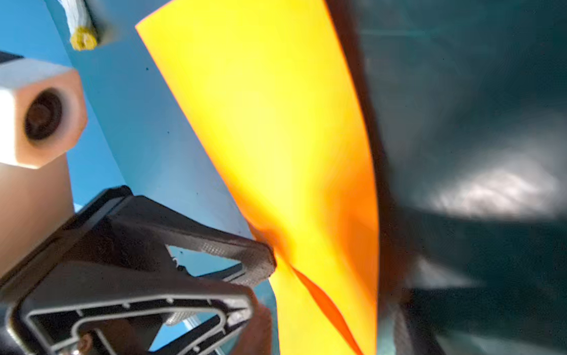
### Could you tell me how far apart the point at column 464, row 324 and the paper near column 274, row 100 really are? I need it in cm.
It comes to 7.1 cm.

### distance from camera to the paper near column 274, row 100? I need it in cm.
About 9.9 cm from the camera.

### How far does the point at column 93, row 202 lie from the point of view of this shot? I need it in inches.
Its depth is about 7.1 in.

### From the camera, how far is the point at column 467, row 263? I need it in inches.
Roughly 2.7 in.

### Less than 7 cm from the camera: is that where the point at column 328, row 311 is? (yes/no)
No.

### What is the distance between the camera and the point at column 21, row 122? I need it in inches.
About 4.7 in from the camera.

